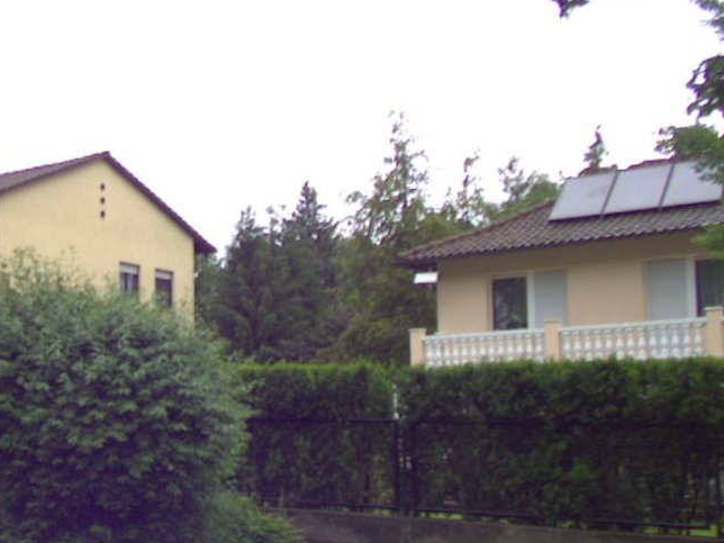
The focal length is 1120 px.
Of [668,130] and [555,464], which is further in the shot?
[668,130]

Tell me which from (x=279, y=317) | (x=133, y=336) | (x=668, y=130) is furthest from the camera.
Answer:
(x=279, y=317)

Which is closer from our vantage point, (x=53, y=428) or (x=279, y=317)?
(x=53, y=428)

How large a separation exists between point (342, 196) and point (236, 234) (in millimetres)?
25208

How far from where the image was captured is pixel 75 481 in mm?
7890

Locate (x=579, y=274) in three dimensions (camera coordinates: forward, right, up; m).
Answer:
(27.18, 4.66, -0.12)

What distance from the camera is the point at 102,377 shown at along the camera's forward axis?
781cm

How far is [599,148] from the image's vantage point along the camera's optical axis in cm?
4954

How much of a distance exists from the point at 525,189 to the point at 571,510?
57801 millimetres

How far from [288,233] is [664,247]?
4542 centimetres

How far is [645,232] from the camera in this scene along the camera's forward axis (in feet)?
85.0

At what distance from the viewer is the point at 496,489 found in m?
11.2

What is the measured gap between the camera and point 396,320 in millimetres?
39379

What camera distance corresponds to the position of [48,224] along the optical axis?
109 ft

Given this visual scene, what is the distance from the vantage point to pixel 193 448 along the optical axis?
806 cm

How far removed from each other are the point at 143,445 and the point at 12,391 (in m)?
1.09

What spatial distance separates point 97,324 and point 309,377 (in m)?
3.89

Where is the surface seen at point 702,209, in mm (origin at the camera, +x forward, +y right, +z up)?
(27182, 7082, 1227)

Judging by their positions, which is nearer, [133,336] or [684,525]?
[133,336]

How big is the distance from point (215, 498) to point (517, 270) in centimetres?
2024

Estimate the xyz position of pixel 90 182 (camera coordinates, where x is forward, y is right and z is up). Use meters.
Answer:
(35.30, -8.54, 2.85)

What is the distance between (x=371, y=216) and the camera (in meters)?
38.3

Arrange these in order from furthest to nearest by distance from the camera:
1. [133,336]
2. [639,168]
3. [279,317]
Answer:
[279,317]
[639,168]
[133,336]
